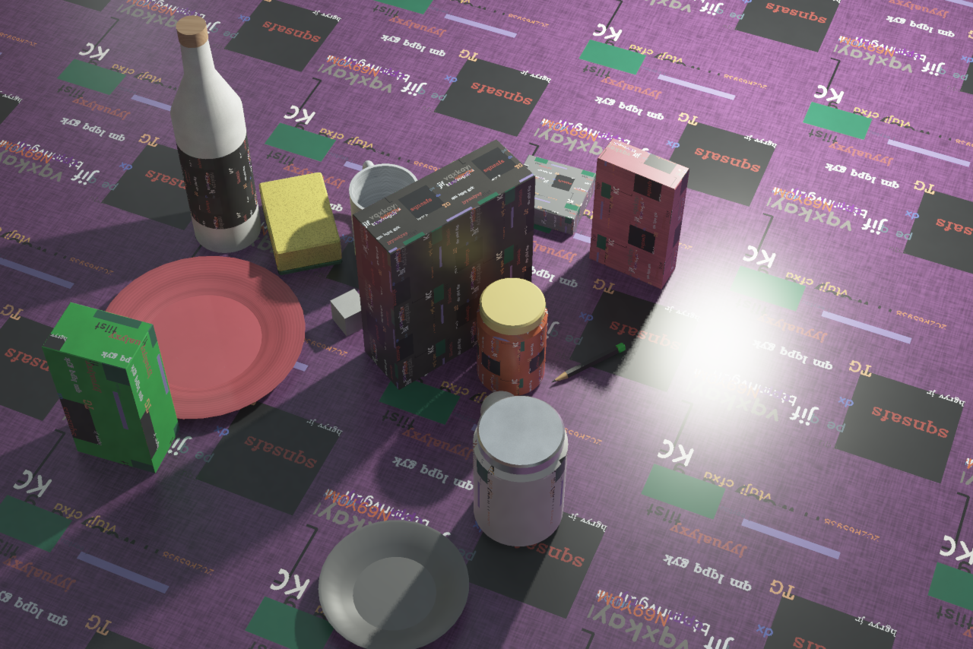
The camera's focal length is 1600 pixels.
In reality, the jar at pixel column 519, row 470 is 0.09 m wide.
Checking the pencil against the jar at pixel column 519, row 470, the one with less depth is the jar.
The box at pixel column 559, row 194 and the pencil at pixel column 591, row 362 sit about 0.23 m from each other.
In camera coordinates, the box at pixel column 559, row 194 has a depth of 1.83 m.
